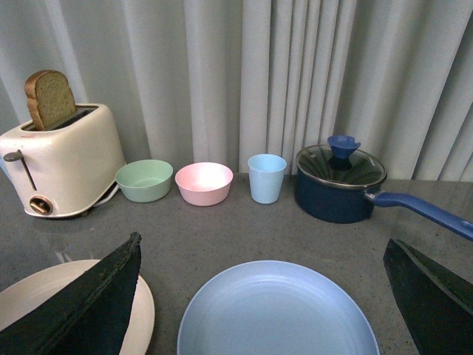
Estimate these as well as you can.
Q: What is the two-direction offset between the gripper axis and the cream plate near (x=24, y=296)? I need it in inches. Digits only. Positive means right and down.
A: (-11.2, 9.8)
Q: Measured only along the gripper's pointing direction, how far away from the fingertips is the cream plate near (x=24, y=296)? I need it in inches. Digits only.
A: 6.9
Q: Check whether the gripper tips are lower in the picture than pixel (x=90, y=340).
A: no
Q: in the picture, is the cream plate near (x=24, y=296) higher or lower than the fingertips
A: lower
